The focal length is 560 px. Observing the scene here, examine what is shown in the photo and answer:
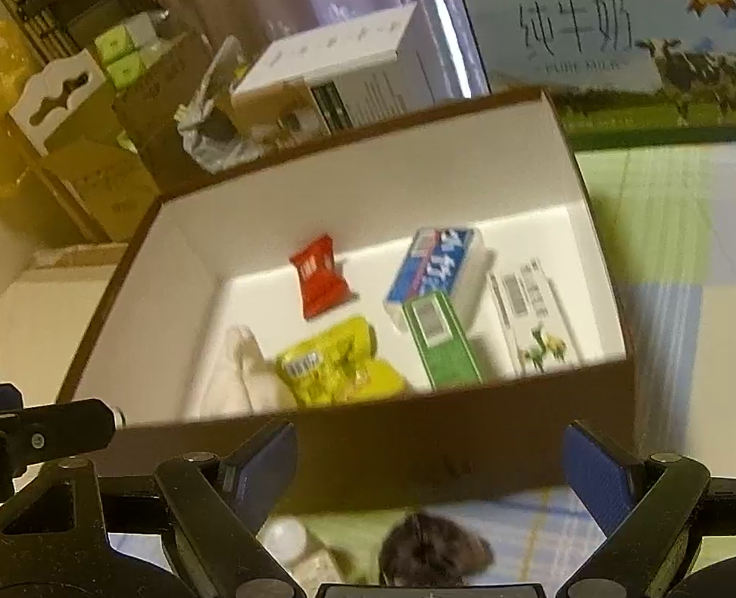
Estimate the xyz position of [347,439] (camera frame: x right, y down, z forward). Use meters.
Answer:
(-0.010, 0.068, 0.270)

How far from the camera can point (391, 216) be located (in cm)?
48.1

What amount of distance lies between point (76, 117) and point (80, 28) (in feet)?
1.86

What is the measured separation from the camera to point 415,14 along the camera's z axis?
0.54 meters

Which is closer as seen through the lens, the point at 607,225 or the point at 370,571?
the point at 370,571

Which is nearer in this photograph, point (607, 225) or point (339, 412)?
point (339, 412)

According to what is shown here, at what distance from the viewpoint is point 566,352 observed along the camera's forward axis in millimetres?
356

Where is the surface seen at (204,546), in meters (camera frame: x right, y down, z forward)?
(-0.022, 0.032, 0.068)

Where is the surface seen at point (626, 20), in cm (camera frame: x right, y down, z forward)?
(20.2, -22.6, 38.4)

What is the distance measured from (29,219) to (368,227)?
1.47 metres

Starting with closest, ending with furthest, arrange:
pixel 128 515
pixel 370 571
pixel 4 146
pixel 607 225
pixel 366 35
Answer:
pixel 128 515 → pixel 370 571 → pixel 607 225 → pixel 366 35 → pixel 4 146

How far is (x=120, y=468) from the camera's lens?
319mm

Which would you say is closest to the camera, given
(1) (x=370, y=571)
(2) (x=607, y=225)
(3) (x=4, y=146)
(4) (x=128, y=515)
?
(4) (x=128, y=515)

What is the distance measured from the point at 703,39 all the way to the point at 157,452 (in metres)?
0.50

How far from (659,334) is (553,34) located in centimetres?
25.9

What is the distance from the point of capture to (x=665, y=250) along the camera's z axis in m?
0.39

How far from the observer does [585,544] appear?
0.905 feet

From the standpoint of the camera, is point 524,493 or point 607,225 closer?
point 524,493

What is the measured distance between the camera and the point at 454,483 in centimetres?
30.2

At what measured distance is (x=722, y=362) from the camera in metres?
0.31

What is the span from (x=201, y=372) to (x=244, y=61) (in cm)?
93.0

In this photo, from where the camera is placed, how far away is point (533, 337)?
36.8 centimetres

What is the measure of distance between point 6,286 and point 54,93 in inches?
24.38
